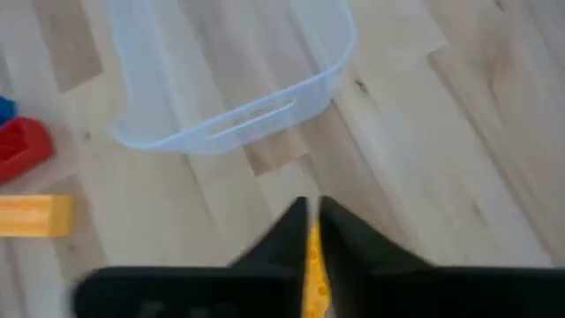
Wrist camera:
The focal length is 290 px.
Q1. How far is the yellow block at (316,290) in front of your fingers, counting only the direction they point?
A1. About 4.8 cm

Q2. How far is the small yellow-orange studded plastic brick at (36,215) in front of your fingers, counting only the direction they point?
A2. About 9.2 cm

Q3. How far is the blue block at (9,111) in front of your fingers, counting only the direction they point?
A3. About 15.4 cm

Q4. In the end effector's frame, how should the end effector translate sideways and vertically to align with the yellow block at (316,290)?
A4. 0.9 cm to the right; 9.0 cm down

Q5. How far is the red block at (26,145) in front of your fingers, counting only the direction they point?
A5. About 12.4 cm

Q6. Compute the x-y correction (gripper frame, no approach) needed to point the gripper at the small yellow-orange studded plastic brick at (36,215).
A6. 20.3 cm to the left; 6.2 cm down

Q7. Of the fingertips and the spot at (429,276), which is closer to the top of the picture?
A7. The fingertips

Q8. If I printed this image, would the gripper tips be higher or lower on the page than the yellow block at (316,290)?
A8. Higher

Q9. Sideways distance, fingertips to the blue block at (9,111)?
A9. 25.8 cm to the left

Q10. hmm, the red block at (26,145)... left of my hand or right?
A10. Left

